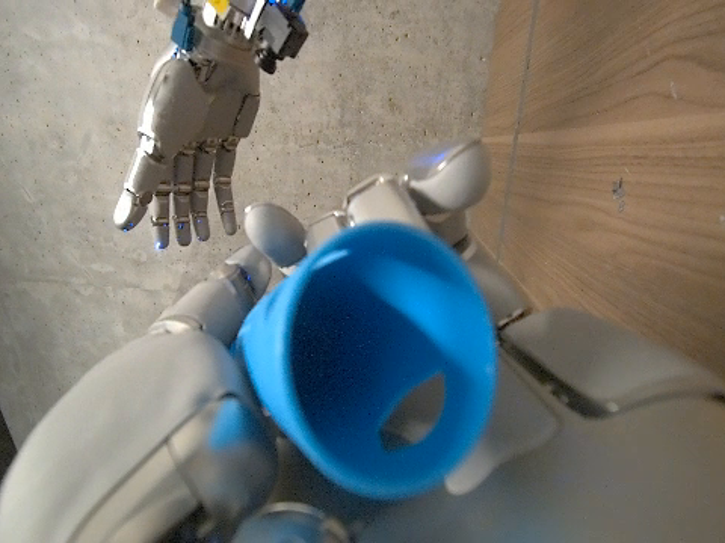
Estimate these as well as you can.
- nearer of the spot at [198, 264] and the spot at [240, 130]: The spot at [240, 130].
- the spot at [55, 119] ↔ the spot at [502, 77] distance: 102.2 cm.
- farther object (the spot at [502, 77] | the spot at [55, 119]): The spot at [55, 119].
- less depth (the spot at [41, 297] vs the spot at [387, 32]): The spot at [387, 32].
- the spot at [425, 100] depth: 71.9 cm.
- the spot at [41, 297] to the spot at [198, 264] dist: 53.8 cm.
